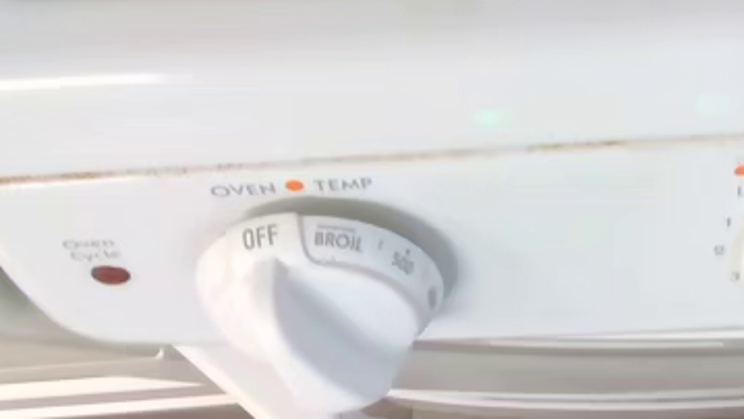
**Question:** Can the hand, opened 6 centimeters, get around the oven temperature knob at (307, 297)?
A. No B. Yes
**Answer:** B

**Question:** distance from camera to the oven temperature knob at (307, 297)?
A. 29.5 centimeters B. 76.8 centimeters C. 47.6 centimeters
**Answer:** A

